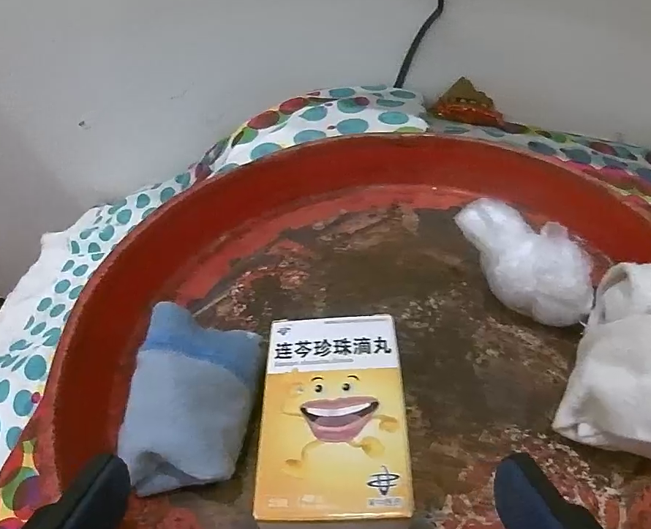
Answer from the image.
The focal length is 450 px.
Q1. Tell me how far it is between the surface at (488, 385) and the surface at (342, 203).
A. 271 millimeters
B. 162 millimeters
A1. B. 162 millimeters

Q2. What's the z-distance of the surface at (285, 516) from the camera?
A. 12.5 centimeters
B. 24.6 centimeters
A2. A. 12.5 centimeters

